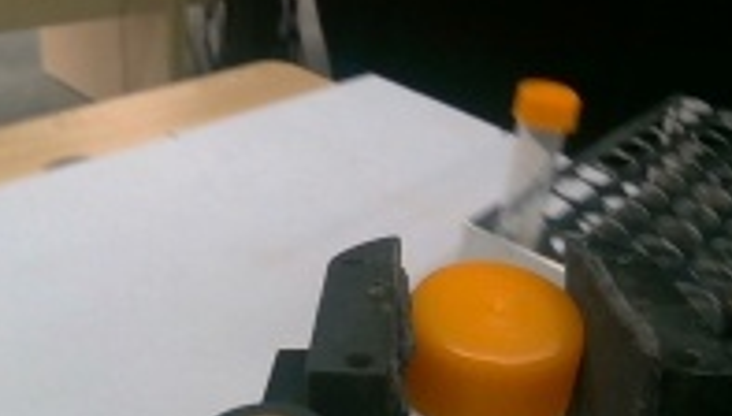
Query: I'd like the distance from the camera to point (213, 161). I need it in centimetres.
Result: 49.2
Query: How far away does point (332, 198) sit from the point where this was shot in centimetres?
Result: 46.7
Query: Given point (629, 243) and point (35, 35), return the one farther from the camera.
Result: point (35, 35)
Query: Along the viewing direction, how far away is point (711, 183) in centimetres?
Result: 36.5
Query: camera to point (432, 365) distance pls
I need it in centimetres.
Result: 9.6
Query: Between point (432, 365) and point (629, 243), how far is it in centimetres?
Result: 23.3
Query: What depth would a depth sensor at the camera report for point (109, 221) in centimetres?
Result: 41.9
Query: Estimate the distance that separates point (35, 35) and point (332, 198). I need it in centimetres.
Result: 233.4
